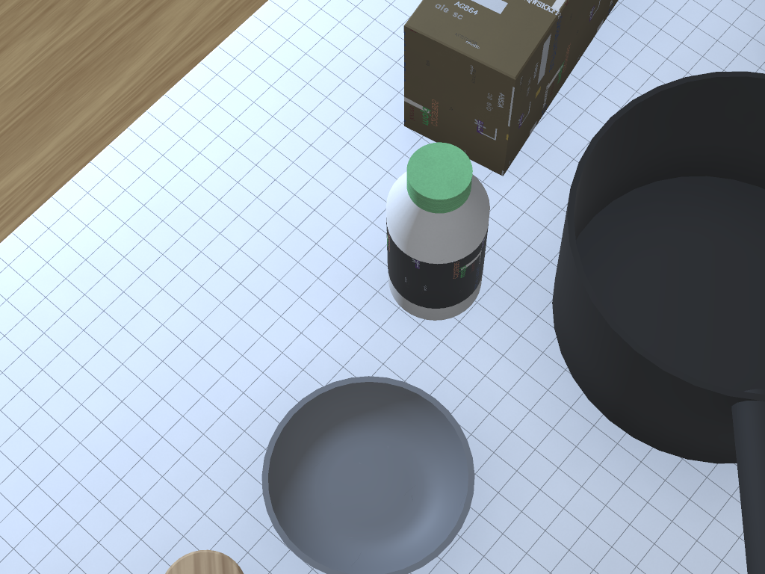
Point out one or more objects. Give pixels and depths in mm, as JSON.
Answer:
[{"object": "bowl", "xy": [367, 477], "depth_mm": 650}]

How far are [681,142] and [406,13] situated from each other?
187 millimetres

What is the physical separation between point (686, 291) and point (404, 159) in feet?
0.554

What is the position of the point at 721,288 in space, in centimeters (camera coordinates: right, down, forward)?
(17.7, 0.1, 69.1)

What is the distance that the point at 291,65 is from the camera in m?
0.761

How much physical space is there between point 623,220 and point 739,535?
17.6 cm

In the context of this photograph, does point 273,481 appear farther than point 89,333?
No

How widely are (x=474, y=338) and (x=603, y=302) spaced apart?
7.0 cm

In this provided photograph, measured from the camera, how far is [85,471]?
658 millimetres

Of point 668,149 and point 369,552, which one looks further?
point 668,149

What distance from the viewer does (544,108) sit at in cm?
73.7

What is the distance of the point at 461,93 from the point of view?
0.679 m

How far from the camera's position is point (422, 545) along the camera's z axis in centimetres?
62.8

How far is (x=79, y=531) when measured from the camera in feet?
2.118

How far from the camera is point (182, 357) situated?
0.684 m

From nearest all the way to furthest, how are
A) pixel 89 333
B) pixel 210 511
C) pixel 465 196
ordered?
pixel 465 196
pixel 210 511
pixel 89 333

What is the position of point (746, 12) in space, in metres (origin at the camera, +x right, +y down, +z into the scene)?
(0.212, -0.160, 0.772)

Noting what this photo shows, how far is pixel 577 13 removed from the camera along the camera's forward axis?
0.693 meters
